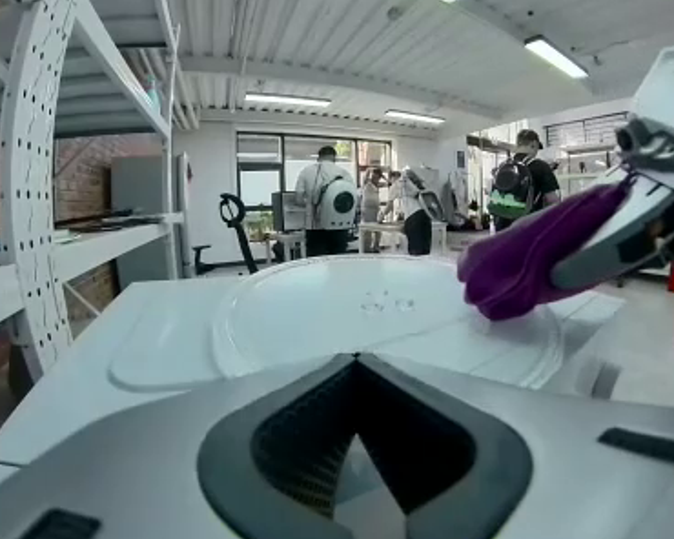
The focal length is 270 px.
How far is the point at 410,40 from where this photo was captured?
2.33 meters

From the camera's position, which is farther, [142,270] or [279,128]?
[279,128]

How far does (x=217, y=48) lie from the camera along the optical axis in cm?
236.9

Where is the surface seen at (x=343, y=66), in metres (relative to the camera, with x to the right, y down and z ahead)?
(0.058, -2.625, 2.972)

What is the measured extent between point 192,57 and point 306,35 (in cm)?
141.6

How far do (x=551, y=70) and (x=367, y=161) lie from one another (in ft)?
10.30

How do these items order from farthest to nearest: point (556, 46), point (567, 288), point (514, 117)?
point (514, 117) > point (556, 46) > point (567, 288)

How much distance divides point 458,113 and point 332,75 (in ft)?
7.75

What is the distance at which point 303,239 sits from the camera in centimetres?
291.3

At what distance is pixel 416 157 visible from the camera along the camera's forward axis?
4.38 m

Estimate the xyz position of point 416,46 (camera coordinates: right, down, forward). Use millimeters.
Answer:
(894, -2519, 2422)

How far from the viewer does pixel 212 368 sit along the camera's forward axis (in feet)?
0.49

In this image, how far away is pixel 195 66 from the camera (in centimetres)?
249.9

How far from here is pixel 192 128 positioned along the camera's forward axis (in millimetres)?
3872

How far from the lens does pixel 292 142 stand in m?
4.36

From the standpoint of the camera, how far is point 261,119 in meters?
4.17

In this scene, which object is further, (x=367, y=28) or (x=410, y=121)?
(x=410, y=121)

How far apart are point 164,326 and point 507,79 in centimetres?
462.1

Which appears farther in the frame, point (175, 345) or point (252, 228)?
point (252, 228)

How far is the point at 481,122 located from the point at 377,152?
6.287 feet

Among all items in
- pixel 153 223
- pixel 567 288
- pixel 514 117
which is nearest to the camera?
pixel 567 288

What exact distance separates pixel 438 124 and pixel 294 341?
508.5 centimetres

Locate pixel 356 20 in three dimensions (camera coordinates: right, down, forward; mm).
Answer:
(162, -2418, 2027)
